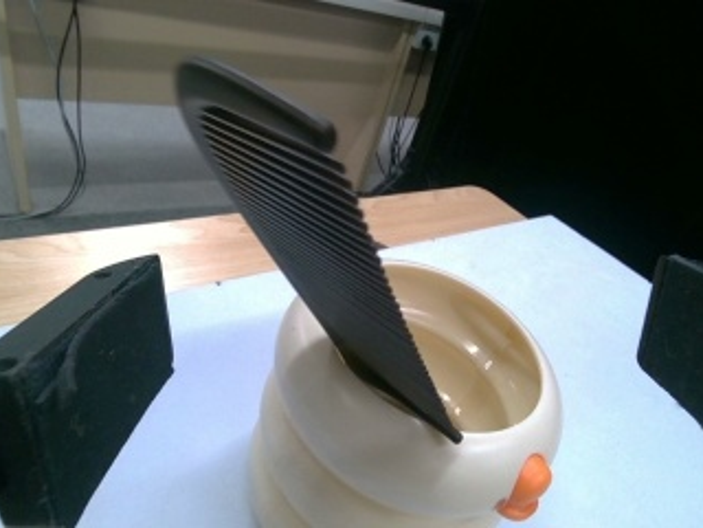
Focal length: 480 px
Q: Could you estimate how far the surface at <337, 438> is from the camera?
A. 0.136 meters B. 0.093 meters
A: A
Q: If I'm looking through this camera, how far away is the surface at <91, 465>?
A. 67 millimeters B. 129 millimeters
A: A
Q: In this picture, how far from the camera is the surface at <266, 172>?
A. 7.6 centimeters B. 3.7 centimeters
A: A
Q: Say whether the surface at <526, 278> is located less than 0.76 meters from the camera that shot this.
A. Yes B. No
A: A
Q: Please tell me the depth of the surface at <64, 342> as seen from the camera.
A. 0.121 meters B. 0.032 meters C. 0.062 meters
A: C
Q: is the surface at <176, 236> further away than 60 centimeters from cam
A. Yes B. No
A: B
